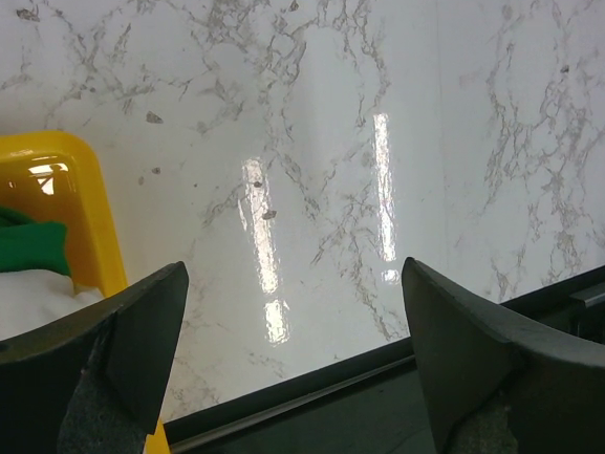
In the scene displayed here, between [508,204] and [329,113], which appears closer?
[329,113]

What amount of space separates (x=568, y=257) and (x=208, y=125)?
0.421m

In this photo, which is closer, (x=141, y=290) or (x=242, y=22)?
(x=141, y=290)

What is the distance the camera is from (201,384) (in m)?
0.308

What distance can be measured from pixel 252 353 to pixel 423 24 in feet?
0.980

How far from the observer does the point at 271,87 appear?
29.1 cm

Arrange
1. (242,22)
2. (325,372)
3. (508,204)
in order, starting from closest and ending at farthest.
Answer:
(242,22)
(325,372)
(508,204)

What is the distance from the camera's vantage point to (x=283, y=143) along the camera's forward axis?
302 mm

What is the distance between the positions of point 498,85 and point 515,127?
0.150ft

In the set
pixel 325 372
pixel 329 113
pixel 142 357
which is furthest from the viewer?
pixel 325 372

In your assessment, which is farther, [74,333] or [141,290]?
[141,290]

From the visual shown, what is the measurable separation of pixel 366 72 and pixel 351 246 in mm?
139

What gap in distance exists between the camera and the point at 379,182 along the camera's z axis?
1.122 feet

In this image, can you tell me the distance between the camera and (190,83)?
268mm

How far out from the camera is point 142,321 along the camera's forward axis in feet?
0.353

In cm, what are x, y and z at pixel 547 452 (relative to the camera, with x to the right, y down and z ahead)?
(4.1, 3.7, 6.8)

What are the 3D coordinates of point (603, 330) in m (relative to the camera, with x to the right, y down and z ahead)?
(0.362, 0.125, 0.496)

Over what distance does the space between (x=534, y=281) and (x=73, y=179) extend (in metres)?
0.445

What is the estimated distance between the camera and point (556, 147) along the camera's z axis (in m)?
0.423

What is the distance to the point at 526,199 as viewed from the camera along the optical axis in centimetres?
41.8

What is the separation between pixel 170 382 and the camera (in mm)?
298

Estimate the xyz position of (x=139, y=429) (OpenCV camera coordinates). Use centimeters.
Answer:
(-4.2, 5.3, 10.6)

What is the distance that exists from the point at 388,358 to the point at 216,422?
0.530 ft
